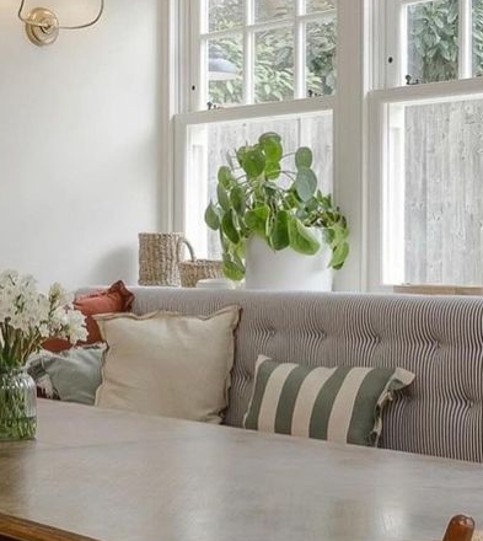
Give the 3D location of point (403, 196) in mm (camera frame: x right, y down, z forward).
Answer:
(545, -250, 4663)

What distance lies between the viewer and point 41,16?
533 cm

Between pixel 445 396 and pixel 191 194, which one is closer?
pixel 445 396

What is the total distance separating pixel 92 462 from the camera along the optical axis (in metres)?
2.50

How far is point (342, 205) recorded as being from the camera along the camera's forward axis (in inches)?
189

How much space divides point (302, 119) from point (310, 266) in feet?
2.14

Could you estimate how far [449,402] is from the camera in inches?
143

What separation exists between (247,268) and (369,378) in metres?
1.09

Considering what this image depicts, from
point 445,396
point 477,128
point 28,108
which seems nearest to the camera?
point 445,396

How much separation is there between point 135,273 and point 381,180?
1.35 metres

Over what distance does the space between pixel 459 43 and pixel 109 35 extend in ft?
5.46

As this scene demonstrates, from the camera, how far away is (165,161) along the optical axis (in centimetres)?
569

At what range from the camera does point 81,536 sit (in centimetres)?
180

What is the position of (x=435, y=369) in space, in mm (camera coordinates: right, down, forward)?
(517, 263, 3670)

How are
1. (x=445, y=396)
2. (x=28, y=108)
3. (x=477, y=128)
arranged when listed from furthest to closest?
(x=28, y=108)
(x=477, y=128)
(x=445, y=396)

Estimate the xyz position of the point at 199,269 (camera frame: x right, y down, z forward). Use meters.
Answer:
(-0.15, 0.00, 5.10)

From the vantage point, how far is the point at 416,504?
2.03m

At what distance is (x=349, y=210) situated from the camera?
479 cm

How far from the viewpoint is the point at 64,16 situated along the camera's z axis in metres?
5.44

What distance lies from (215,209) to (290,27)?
0.74 m

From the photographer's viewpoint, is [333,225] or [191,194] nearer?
[333,225]

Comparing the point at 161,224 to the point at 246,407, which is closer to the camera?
the point at 246,407

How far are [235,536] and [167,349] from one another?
2.56 m
